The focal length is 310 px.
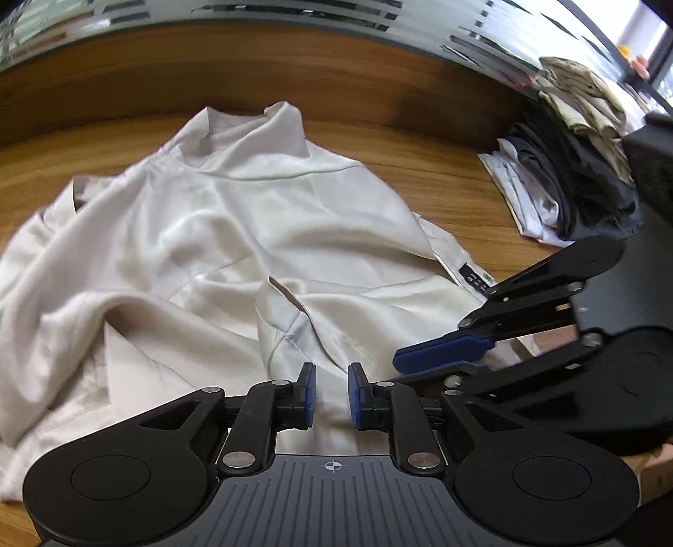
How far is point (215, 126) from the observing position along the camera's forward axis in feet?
0.997

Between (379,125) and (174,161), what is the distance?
0.965ft

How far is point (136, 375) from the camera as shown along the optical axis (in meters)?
0.168

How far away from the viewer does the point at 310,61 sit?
317 millimetres

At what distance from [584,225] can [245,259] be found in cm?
42.2

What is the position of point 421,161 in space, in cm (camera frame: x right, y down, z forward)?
(11.3, -17.1, 39.1)

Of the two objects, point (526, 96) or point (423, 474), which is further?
point (526, 96)

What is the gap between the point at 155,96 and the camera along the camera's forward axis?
31.0cm

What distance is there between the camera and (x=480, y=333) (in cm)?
14.7

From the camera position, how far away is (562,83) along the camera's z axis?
27.4 cm

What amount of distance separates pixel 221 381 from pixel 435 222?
0.271 metres

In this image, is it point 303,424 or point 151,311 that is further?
point 151,311

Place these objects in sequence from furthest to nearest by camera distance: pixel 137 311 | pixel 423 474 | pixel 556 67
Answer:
pixel 556 67 > pixel 137 311 > pixel 423 474

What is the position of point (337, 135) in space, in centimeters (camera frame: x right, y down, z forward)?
(-0.1, -20.0, 37.8)

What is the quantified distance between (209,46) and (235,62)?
0.042 metres

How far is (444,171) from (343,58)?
206 mm

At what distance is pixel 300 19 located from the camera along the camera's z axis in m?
0.267

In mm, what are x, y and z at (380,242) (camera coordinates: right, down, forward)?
(38, -40, 274)

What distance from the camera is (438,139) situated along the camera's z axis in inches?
17.38

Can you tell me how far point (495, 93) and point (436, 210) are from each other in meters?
0.240

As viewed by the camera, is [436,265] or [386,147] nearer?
[436,265]

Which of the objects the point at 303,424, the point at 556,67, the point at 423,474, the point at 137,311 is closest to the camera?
the point at 423,474

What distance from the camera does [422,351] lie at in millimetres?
163
